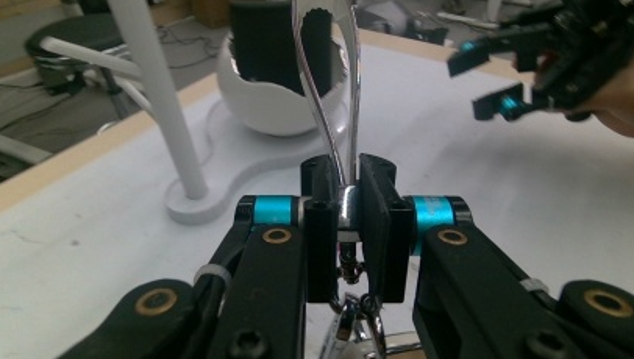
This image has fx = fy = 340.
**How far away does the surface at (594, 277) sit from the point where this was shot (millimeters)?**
approximately 257mm

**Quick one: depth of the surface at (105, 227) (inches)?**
approximately 11.7in

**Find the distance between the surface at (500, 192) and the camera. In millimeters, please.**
approximately 324mm

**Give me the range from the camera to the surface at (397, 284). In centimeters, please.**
approximately 8.4cm

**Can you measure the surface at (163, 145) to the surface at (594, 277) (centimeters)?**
approximately 42.0cm

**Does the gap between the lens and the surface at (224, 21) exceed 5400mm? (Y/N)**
N

